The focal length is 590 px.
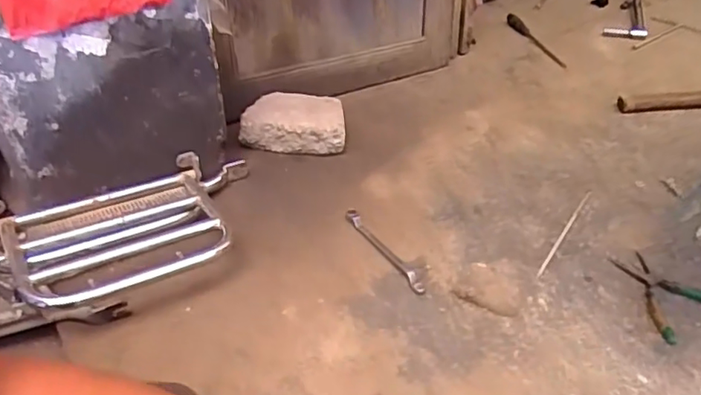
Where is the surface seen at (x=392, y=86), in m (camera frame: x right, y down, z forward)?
(0.105, -0.278, 1.485)

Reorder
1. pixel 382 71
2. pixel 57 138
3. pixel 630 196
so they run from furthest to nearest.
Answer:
pixel 382 71
pixel 630 196
pixel 57 138

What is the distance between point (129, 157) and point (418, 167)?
0.56 m

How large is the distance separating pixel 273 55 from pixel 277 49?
1.6cm

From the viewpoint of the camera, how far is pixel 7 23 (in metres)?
0.81

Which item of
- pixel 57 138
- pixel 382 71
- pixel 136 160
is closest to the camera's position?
pixel 57 138

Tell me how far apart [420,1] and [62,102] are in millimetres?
947

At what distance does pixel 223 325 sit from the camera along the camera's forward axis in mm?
899

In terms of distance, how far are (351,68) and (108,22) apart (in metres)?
0.65

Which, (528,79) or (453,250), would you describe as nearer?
(453,250)

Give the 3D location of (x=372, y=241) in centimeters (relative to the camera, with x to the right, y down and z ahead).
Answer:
(3.8, 7.6, 103.4)

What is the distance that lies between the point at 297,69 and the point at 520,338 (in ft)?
2.55

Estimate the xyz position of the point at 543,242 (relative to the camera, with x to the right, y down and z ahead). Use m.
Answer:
(0.338, 0.078, 1.057)

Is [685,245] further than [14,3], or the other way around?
[685,245]

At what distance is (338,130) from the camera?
122.2 centimetres

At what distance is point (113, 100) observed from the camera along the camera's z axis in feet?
3.12

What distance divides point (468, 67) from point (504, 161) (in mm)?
469

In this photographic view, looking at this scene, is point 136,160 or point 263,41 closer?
point 136,160

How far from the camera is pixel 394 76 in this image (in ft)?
4.95

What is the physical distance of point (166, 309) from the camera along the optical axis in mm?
905

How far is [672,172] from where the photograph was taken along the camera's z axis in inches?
49.05

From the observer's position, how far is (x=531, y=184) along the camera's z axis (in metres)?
1.22

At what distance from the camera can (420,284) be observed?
959mm
